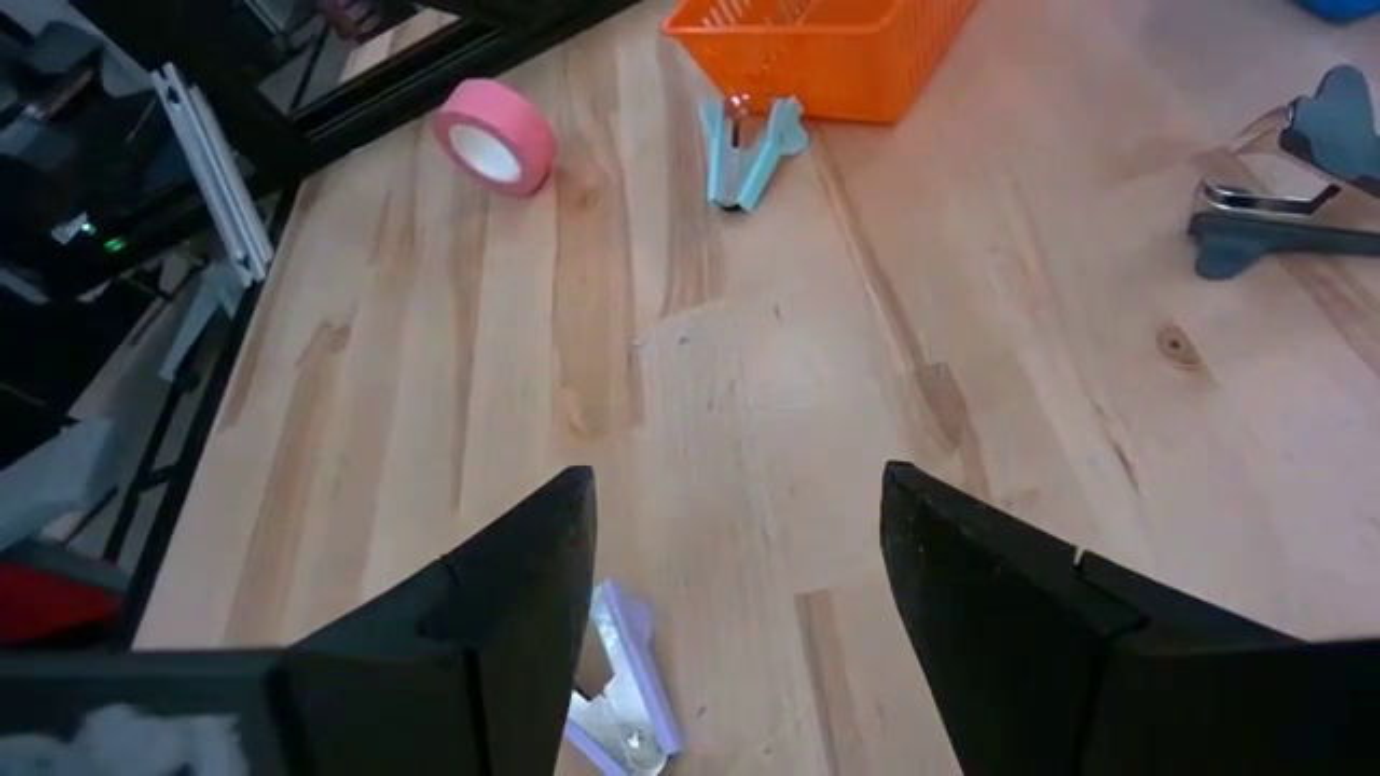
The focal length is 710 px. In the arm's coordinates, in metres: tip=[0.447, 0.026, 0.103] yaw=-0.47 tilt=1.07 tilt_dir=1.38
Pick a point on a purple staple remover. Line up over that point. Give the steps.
Purple staple remover: at (619, 723)
Spot straight below the gripper: (909, 674)
Offset right in the picture ≈ -0.080 m
Offset up in the picture ≈ -0.008 m
Picture right, in the arm's axes = (cos(yaw), sin(yaw)) = (cos(-0.47), sin(-0.47)) = (0.892, -0.453)
Picture up, in the arm's axes = (-sin(yaw), cos(yaw)) = (0.453, 0.892)
Move = offset right · picture right + offset up · picture up = -0.080 · (0.892, -0.453) + (-0.008) · (0.453, 0.892) = (-0.075, 0.029) m
Goal = tip + move = (0.447, 0.026) + (-0.075, 0.029) = (0.372, 0.055) m
Length of the move = √((-0.075)² + 0.029²) = 0.080 m
Already lined up (within 0.02 m)? 0.080 ≥ 0.02, so no
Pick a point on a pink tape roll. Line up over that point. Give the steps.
Pink tape roll: at (490, 128)
Spot straight below the gripper: (909, 674)
Offset right in the picture ≈ -0.148 m
Offset up in the picture ≈ 0.269 m
Picture right, in the arm's axes = (cos(yaw), sin(yaw)) = (cos(-0.47), sin(-0.47)) = (0.892, -0.453)
Picture up, in the arm's axes = (-sin(yaw), cos(yaw)) = (0.453, 0.892)
Move = offset right · picture right + offset up · picture up = -0.148 · (0.892, -0.453) + 0.269 · (0.453, 0.892) = (-0.010, 0.307) m
Goal = tip + move = (0.447, 0.026) + (-0.010, 0.307) = (0.437, 0.333) m
Length of the move = √((-0.010)² + 0.307²) = 0.307 m
Already lined up (within 0.02 m)? 0.307 ≥ 0.02, so no
